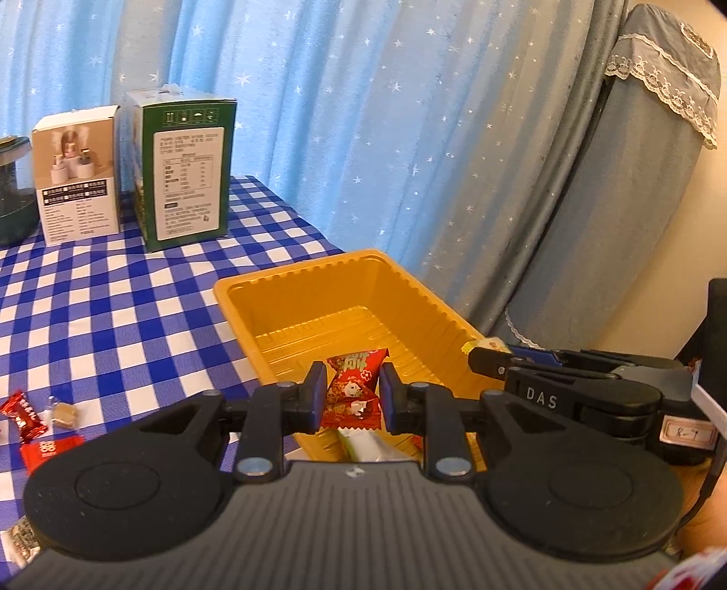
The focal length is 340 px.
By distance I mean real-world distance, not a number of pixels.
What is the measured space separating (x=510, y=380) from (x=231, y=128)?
412mm

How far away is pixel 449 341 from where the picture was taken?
1.111 feet

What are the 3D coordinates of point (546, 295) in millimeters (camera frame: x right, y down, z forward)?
(654, 30, 1023)

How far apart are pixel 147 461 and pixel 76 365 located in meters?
0.294

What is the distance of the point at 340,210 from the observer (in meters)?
0.891

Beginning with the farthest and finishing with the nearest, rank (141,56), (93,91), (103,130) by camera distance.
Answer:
(93,91), (141,56), (103,130)

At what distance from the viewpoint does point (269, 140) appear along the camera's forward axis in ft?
2.252

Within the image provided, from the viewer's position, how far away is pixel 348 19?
1.907ft

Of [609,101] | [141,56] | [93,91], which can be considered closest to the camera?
[141,56]

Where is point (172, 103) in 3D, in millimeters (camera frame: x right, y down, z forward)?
(-210, -213, 311)

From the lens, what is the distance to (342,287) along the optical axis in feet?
1.286

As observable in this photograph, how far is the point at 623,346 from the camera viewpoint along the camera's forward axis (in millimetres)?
998

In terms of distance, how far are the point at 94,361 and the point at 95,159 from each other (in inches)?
11.08

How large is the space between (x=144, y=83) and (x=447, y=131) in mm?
764

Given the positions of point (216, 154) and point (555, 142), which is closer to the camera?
point (216, 154)

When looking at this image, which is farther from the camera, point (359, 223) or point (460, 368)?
point (359, 223)

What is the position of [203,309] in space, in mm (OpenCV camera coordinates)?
(-165, 25, 349)

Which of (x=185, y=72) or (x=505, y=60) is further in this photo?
(x=505, y=60)

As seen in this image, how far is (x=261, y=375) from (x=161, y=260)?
259 millimetres

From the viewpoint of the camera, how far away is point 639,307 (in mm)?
931

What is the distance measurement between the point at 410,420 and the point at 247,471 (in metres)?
0.053

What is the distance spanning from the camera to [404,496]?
5.2 cm

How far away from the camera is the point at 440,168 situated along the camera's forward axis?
94.1 centimetres
